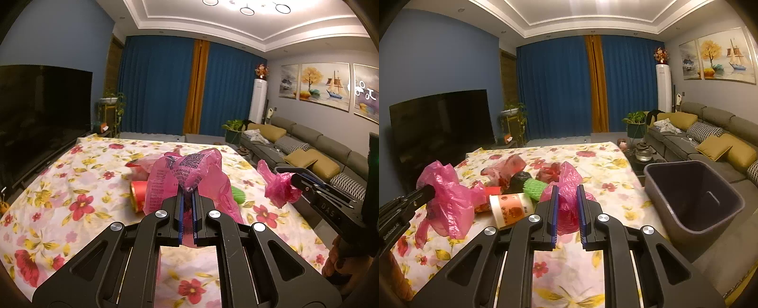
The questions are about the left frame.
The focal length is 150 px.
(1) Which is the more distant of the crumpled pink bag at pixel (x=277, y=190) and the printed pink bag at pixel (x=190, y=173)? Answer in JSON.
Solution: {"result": "crumpled pink bag"}
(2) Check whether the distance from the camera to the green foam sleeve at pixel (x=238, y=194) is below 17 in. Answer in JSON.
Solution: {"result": true}
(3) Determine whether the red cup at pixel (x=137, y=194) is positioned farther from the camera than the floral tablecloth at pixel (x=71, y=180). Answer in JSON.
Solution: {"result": false}
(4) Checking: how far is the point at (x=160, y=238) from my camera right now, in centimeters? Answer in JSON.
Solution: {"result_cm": 6.2}
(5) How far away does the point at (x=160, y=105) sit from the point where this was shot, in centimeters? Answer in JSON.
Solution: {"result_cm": 312.1}
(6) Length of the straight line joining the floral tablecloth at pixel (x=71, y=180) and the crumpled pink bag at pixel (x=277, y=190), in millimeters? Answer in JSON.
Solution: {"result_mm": 495}
